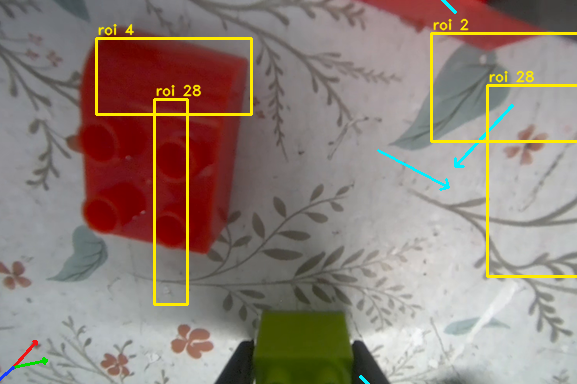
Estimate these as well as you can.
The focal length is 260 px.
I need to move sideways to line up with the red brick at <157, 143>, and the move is 1.3 inches left.
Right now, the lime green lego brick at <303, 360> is 0.6 inches from the gripper tips.
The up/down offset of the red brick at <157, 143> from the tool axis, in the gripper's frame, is 2.9 inches up.
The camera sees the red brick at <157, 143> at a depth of 2.3 inches.
